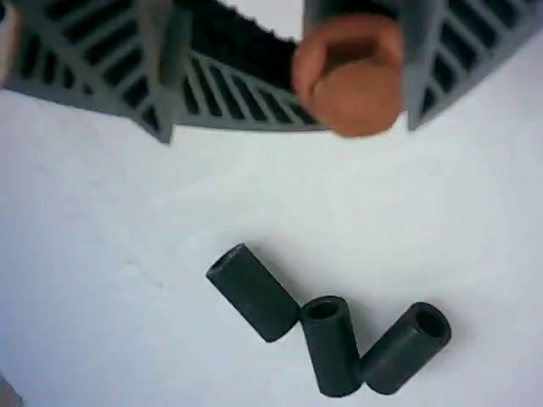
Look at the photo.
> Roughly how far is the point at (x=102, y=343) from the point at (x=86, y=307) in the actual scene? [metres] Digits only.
0.020
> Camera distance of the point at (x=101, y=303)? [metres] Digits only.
0.202
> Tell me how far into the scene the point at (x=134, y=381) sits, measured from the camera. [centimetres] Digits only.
19.2
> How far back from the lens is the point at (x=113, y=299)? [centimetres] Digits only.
20.5
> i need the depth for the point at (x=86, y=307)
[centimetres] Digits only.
20.0
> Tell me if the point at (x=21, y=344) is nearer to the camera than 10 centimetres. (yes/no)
no
